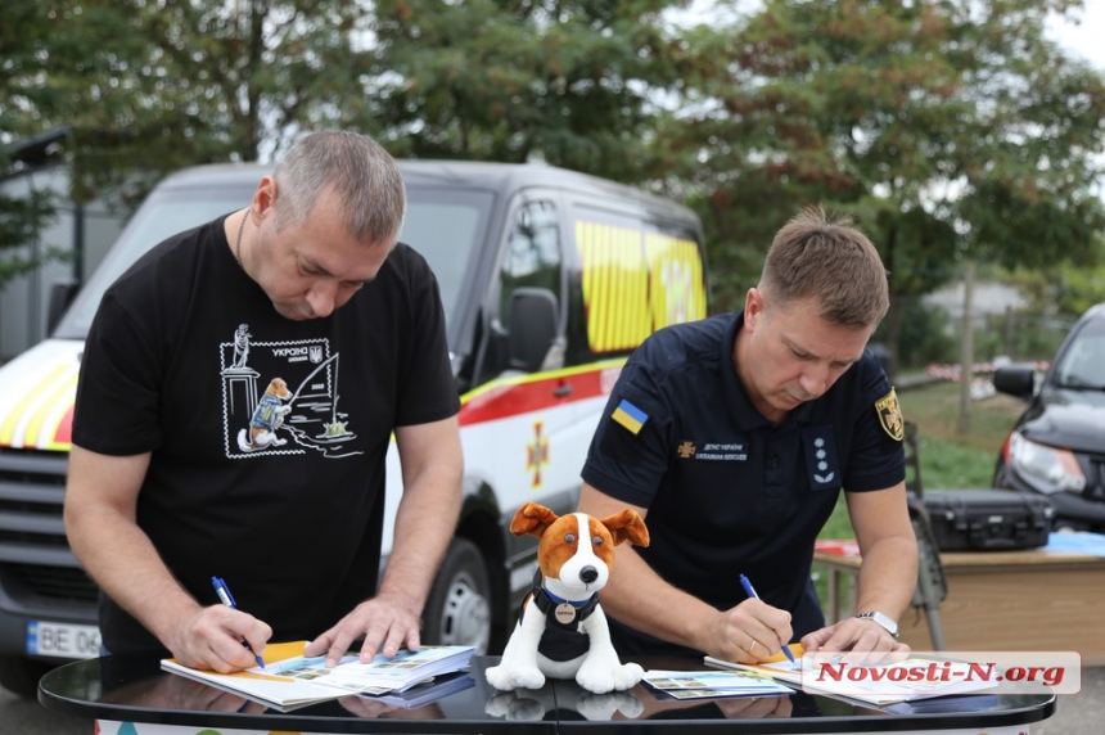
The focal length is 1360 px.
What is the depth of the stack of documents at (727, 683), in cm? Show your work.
Edge pixels: (646, 685), (789, 687)
Real size: about 25.7 cm
Apparent size = sqrt((789 - 646)^2 + (687 - 685)^2) = 143 px
Distance = focal length * real size / apparent size = 1360 * 25.7 / 143 = 244.4 cm
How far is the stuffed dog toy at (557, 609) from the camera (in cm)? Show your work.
Edge pixels: (532, 502), (532, 688)
Real size: about 32.0 cm
Apparent size = 688 - 502 = 186 px
Distance = focal length * real size / apparent size = 1360 * 32.0 / 186 = 234.0 cm
